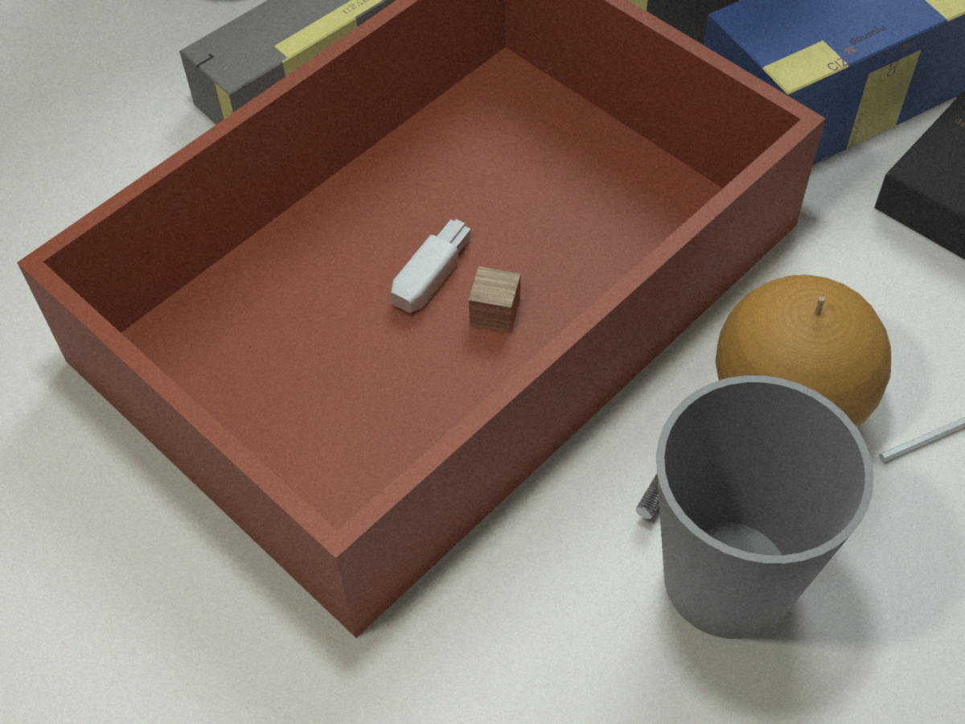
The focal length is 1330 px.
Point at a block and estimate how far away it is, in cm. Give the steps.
Position in the image: (494, 299)
Edges: (489, 328), (499, 271)
Apparent size = sqrt((499 - 489)^2 + (328 - 271)^2) = 58 px
Physical size: about 2.8 cm
Distance from the camera = focal length * physical size / apparent size = 1330 * 2.8 / 58 = 64.2 cm
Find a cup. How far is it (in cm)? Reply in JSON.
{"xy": [755, 499], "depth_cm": 55.0}
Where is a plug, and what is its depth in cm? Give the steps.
Position in the image: (429, 267)
Edges: (415, 253), (445, 277)
Apparent size = sqrt((445 - 415)^2 + (277 - 253)^2) = 38 px
Physical size: about 1.8 cm
Distance from the camera = focal length * physical size / apparent size = 1330 * 1.8 / 38 = 63.0 cm
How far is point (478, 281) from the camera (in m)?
0.617
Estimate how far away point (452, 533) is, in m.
0.556
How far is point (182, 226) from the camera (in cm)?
61.7
